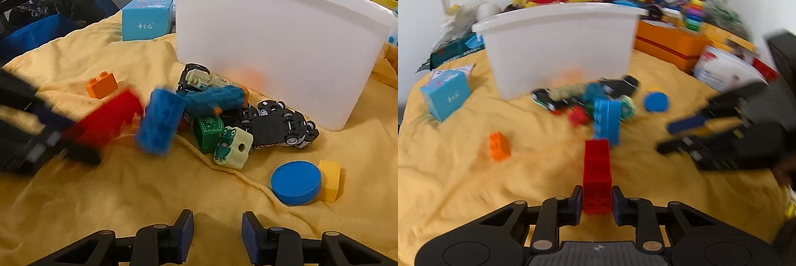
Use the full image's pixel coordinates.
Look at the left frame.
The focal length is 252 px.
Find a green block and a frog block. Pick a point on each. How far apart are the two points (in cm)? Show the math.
Green block: at (208, 131), depth ≈ 18.4 cm
Frog block: at (232, 147), depth ≈ 17.7 cm
Difference across the image ≈ 2.1 cm
Depth difference = 18.4 − 17.7 = 0.7 cm
Distance = √(difference across the image² + depth difference²) = √(2.1² + 0.7²) = 2.2 cm
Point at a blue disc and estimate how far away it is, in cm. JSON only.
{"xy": [294, 183], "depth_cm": 16.9}
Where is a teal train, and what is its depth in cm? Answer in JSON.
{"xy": [217, 97], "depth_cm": 19.7}
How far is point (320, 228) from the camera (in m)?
0.153
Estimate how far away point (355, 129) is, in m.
0.238
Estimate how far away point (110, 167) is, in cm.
17.8
